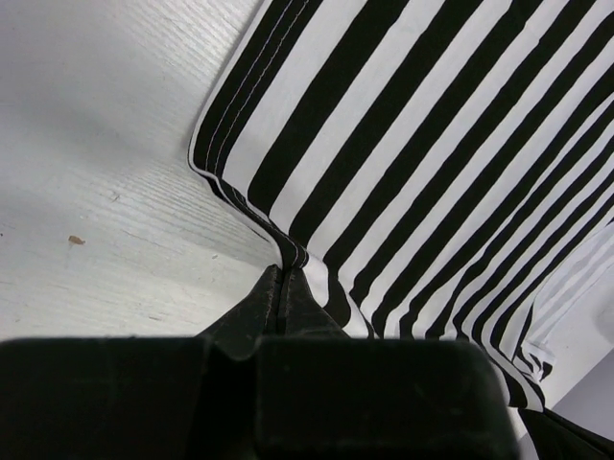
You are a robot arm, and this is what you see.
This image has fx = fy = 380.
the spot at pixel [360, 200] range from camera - 24.3cm
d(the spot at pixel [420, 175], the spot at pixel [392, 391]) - 23.9cm
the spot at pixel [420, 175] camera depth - 25.3cm
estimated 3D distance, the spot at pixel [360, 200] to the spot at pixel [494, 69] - 11.6cm
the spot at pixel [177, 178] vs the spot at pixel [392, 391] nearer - the spot at pixel [392, 391]
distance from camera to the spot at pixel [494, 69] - 23.3cm
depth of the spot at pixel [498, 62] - 23.1cm
